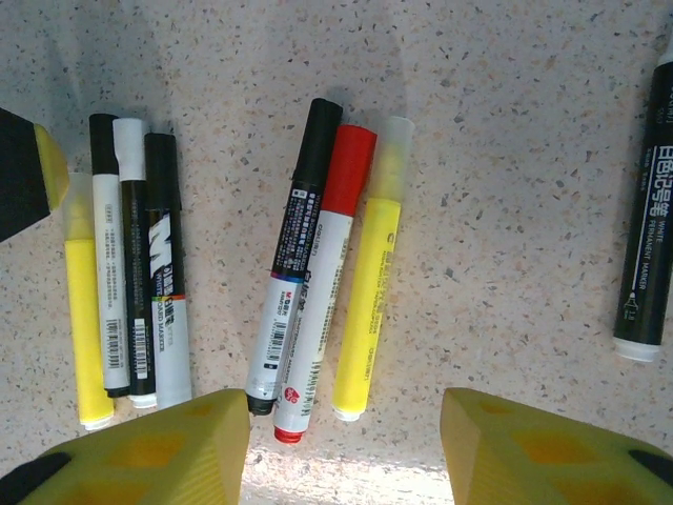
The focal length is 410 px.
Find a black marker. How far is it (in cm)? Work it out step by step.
Location: (129, 130)
Edges: (130, 118), (139, 408)
Apparent span = sqrt((139 - 130)^2 + (408 - 118)^2) = 290 px
True span: about 14.3 cm
Depth = focal length * true span / apparent span = 410 * 14.3 / 290 = 20.2 cm
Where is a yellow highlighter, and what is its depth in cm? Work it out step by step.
Location: (393, 144)
Edges: (347, 420), (399, 117)
Apparent span = sqrt((399 - 347)^2 + (420 - 117)^2) = 307 px
True span: about 13.3 cm
Depth = focal length * true span / apparent span = 410 * 13.3 / 307 = 17.8 cm
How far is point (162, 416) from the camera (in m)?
0.08
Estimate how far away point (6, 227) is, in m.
0.15
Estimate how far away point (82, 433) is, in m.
0.23
